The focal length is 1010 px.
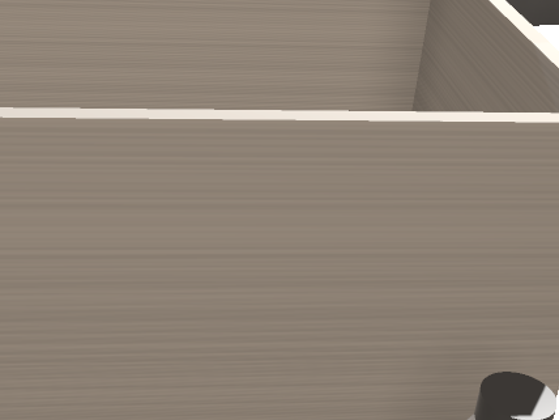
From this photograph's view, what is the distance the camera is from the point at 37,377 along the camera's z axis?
0.443m

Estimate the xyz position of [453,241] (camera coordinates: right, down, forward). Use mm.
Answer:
(74, 13, 439)

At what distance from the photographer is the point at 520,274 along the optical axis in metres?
0.453

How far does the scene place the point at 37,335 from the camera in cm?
43.2

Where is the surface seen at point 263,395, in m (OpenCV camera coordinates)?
(-0.008, 0.086, 0.467)

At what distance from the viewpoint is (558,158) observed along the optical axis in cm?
42.6

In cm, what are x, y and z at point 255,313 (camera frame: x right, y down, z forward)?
(-1.1, 4.5, 44.2)

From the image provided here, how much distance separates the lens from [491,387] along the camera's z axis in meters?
0.416

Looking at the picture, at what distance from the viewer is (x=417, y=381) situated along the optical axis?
475 mm

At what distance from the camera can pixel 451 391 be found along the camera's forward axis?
1.580 feet

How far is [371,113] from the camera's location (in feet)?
1.346

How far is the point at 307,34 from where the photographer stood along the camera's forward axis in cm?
64.9
